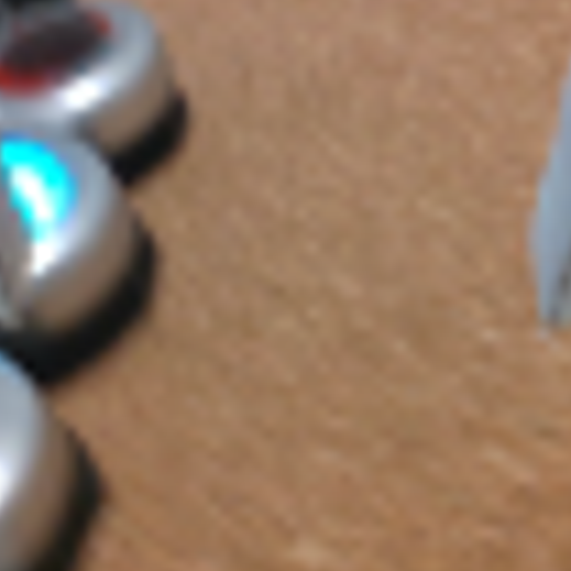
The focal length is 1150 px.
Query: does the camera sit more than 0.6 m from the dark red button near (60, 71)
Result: no
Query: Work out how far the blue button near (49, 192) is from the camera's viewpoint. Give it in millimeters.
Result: 317 mm or so.
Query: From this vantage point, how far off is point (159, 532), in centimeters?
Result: The depth is 27.7 cm.
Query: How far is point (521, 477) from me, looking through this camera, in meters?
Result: The depth is 0.258 m.
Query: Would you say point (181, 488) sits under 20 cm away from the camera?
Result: no
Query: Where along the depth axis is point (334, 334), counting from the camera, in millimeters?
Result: The camera is 306 mm from point (334, 334).
